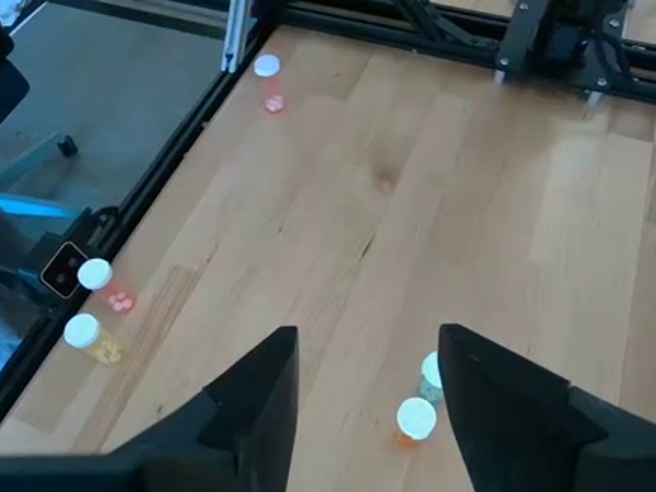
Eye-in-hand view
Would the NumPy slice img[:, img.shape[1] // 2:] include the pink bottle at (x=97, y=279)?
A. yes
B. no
B
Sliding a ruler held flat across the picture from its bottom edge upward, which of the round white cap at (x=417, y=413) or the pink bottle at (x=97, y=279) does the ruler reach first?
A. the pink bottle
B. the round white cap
B
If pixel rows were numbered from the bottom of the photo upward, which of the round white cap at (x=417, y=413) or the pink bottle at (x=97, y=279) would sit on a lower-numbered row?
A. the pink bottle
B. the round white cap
B
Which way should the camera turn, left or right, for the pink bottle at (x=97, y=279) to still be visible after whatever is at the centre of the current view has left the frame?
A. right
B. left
B
